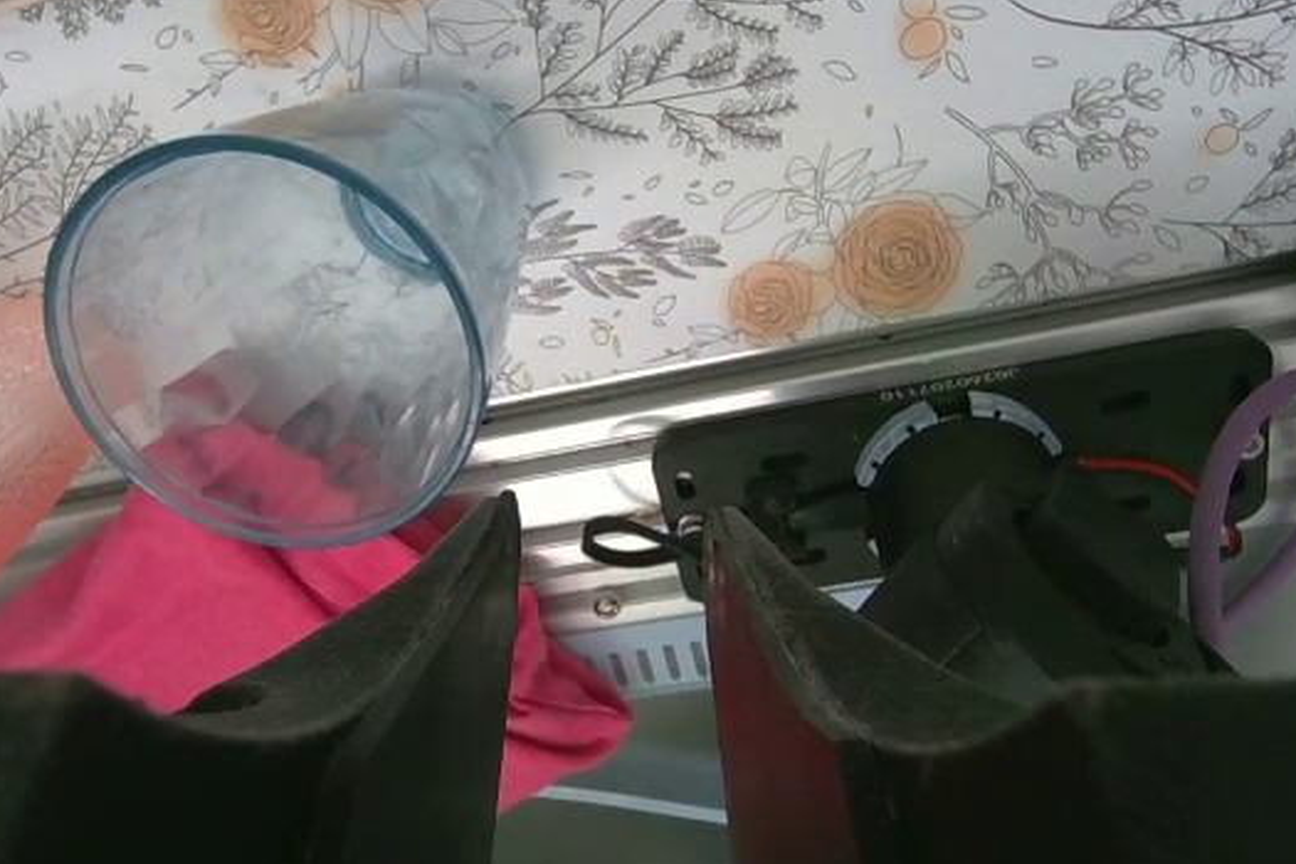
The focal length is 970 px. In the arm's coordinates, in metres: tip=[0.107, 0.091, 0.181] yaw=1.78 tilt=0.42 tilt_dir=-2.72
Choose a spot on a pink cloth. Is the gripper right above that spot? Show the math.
Pink cloth: pixel (164, 603)
Spot straight below the gripper: (672, 217)
Gap right in the picture ≈ -0.163 m
Gap up in the picture ≈ -0.119 m
Picture right, in the arm's axes = (cos(yaw), sin(yaw)) = (cos(1.78), sin(1.78)) = (-0.208, 0.978)
Picture up, in the arm's axes = (-sin(yaw), cos(yaw)) = (-0.978, -0.208)
Move = gap right × picture right + gap up × picture up = -0.163 × (-0.208, 0.978) + (-0.119) × (-0.978, -0.208) = (0.150, -0.135) m
New position = tip + move = (0.107, 0.091) + (0.150, -0.135) = (0.257, -0.044) m
Length of the move = √(0.150² + (-0.135)²) = 0.202 m
Lined up (within 0.02 m)? 0.202 ≥ 0.02, so no
